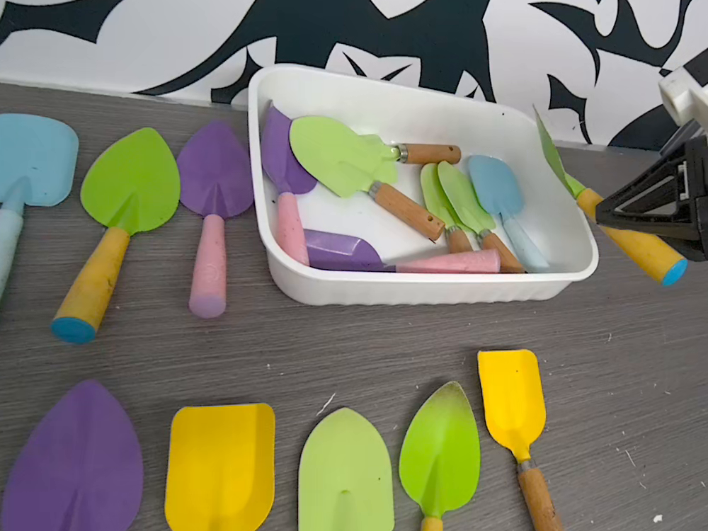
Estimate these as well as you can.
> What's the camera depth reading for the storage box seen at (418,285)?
About 412 millimeters
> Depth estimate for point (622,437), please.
About 438 millimeters
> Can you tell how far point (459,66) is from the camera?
About 636 millimeters
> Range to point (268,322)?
About 435 millimeters
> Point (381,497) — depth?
About 361 millimeters
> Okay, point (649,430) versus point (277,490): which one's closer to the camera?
Point (277,490)
